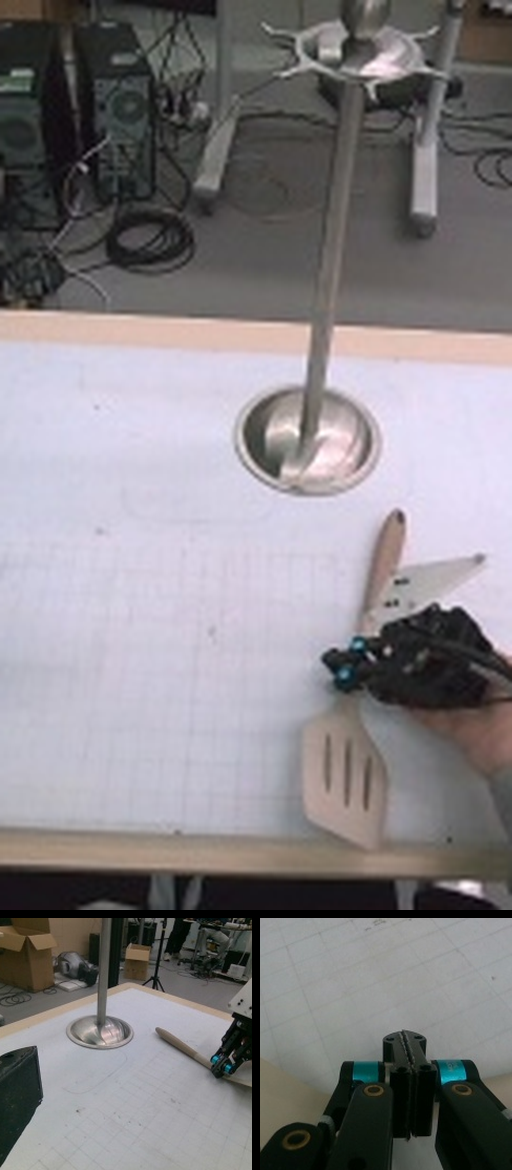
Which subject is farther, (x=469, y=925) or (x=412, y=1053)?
(x=469, y=925)

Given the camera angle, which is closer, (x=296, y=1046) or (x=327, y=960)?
(x=296, y=1046)

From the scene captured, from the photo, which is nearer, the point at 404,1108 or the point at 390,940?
the point at 404,1108

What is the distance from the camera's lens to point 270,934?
16.3 centimetres

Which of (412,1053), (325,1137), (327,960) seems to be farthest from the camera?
(327,960)

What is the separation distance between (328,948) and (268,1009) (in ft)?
0.181

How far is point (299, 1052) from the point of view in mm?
121

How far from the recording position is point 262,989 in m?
0.142

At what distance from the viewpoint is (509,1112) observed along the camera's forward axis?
0.063 m

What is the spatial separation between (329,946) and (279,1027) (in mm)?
63

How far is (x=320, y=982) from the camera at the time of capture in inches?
5.53

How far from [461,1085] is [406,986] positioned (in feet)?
0.261

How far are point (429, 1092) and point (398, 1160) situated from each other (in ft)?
0.131

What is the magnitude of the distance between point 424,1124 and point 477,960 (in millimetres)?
106

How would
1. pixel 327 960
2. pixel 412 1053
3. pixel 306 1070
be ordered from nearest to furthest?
1. pixel 412 1053
2. pixel 306 1070
3. pixel 327 960

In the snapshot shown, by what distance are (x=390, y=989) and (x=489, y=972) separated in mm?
57

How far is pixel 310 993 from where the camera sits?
0.138 meters

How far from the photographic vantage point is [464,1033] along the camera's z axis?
120 millimetres

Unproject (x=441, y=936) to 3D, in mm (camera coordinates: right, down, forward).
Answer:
(35, -68, 150)

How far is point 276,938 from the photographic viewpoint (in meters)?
0.161

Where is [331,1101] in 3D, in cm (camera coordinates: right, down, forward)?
(-1.7, 1.8, 7.3)

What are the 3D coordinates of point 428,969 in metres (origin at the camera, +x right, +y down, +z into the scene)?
(0.025, -0.043, 0.139)

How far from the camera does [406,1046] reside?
0.291ft
